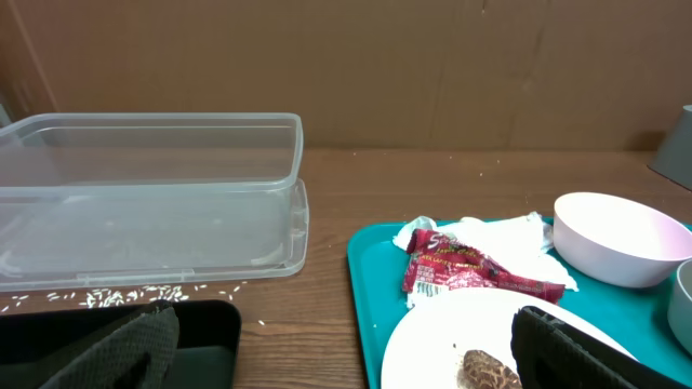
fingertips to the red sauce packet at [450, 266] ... 24.3cm
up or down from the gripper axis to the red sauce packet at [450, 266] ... down
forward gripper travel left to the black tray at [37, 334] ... 10.9cm
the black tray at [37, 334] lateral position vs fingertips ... left: 22.2cm
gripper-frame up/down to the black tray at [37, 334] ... down: 12.7cm
